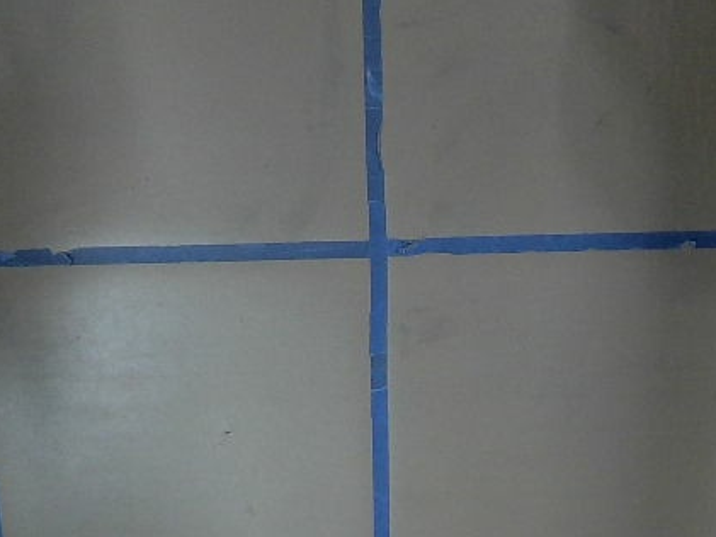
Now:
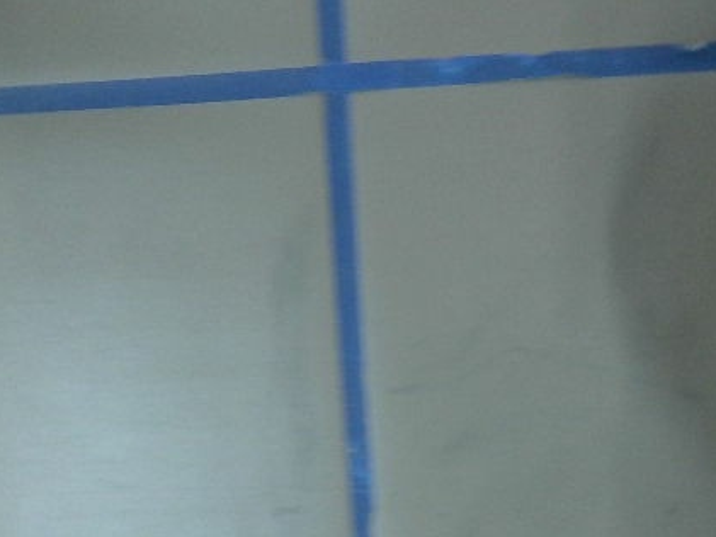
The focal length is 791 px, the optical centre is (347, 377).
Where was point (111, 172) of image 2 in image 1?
out of view
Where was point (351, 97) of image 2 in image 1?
out of view
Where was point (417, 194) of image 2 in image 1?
out of view
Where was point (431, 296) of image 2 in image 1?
out of view
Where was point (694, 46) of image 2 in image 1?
out of view
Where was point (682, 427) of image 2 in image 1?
[607, 55]
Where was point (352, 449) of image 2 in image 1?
[368, 73]
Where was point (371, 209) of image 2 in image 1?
out of view
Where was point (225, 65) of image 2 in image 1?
out of view
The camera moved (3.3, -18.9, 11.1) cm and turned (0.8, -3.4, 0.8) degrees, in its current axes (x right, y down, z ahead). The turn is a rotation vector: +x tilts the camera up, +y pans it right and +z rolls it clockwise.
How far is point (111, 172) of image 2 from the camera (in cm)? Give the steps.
In image 1: out of view, so can't triangulate
Estimated depth ≈ 30.2 cm
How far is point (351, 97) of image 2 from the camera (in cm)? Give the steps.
In image 1: out of view, so can't triangulate
Estimated depth ≈ 28.9 cm
